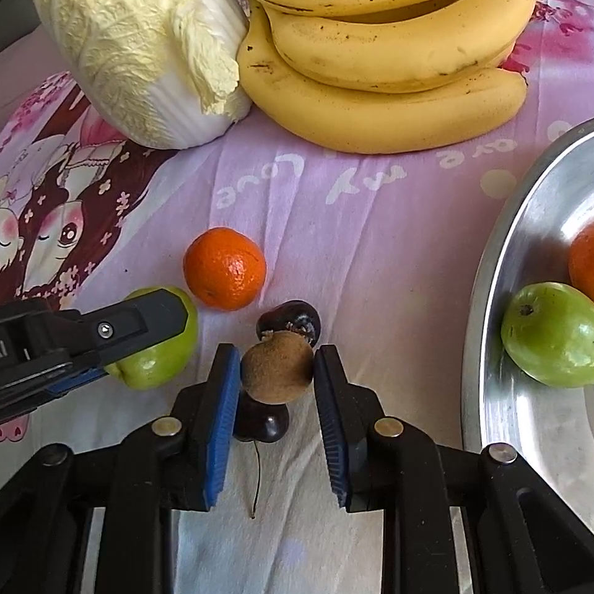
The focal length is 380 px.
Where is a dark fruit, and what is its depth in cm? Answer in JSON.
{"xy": [294, 316], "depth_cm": 15.6}
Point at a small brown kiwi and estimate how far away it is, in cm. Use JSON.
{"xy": [277, 366], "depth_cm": 11.6}
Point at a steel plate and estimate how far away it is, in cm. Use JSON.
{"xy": [569, 445], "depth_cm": 10.3}
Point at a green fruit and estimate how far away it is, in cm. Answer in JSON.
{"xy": [559, 336], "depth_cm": 9.8}
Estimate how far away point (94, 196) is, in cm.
27.6
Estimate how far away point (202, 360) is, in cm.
18.2
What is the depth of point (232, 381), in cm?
10.1
